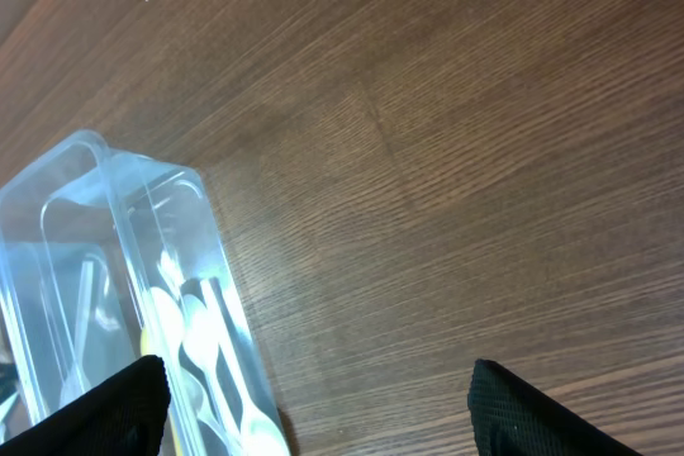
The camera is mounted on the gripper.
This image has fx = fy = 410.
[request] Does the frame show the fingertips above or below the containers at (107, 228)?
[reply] Below.
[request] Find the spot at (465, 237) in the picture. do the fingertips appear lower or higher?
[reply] Lower.
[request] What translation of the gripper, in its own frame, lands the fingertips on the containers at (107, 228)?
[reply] 0.195 m to the left, 0.086 m down, 0.267 m forward.
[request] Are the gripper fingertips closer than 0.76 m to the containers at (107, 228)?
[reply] Yes.
